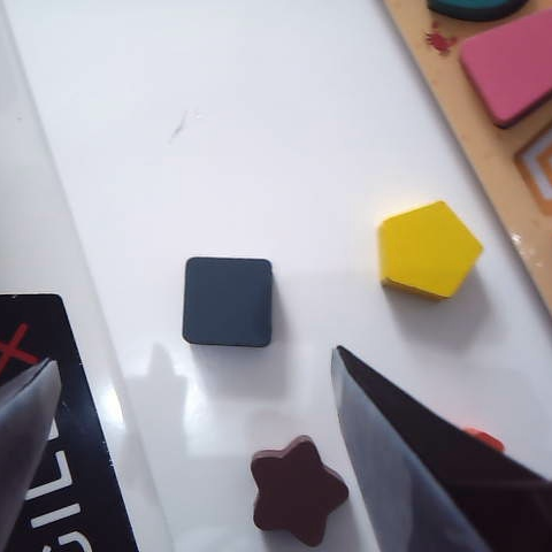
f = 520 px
What's the yellow pentagon at <430, 250>'s width?
3.5 cm
The cube at <225, 290> width?
3.1 cm
Work out how far the cube at <225, 290> is from the camera's viewpoint.
19.1 cm
Estimate, in the real 3D scene, the distance from the cube at <225, 290> to the wooden puzzle board at <491, 146>.
11.0 cm
